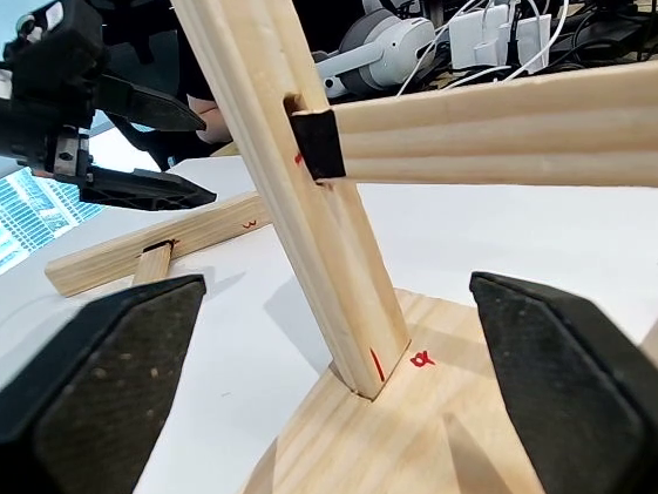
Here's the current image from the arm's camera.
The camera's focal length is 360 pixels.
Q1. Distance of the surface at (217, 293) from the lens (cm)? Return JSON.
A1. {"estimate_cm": 29.8}

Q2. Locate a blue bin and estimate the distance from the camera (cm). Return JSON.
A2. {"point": null, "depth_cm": null}

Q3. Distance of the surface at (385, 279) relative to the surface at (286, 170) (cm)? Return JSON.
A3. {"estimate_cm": 6.5}

